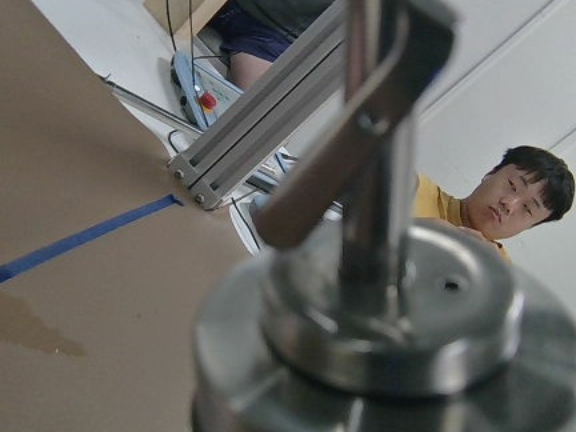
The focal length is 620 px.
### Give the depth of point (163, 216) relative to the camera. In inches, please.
That's 21.8 in.

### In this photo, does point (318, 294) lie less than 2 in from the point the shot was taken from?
no

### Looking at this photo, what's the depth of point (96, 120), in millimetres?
It's 556 mm away.

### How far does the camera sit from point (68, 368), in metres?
I'd say 0.371 m.

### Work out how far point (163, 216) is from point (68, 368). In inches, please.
8.1 in or so.

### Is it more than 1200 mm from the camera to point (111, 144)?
no

